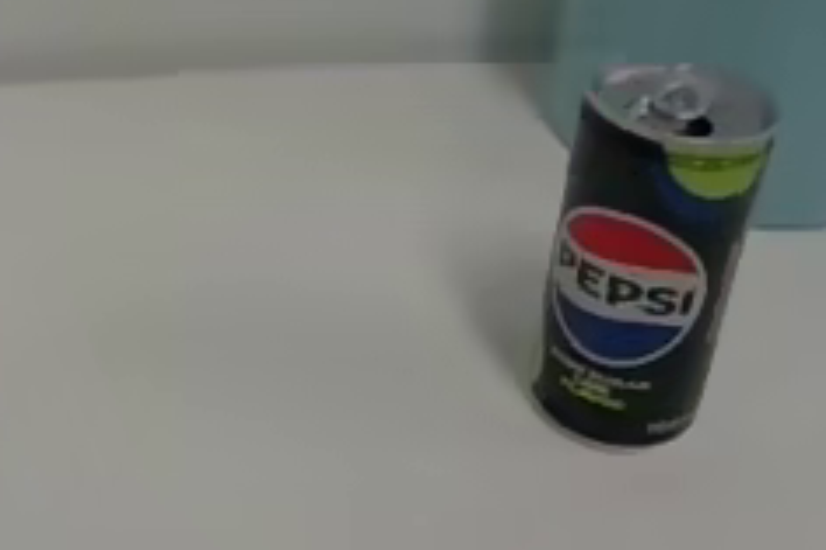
Question: I'm curious how wide the can near (x=659, y=190) is. A rough figure will do. Tell me briefly.
Answer: About 49 millimetres across.

Question: Estimate the physical length of the can near (x=659, y=190) from the picture. A rough figure will do. Tell me briefly.
Answer: Approximately 108 millimetres.

Question: I'd like the distance from the camera to the can near (x=659, y=190). A rough figure will do. Answer in a sentence.
Answer: That's 348 millimetres.

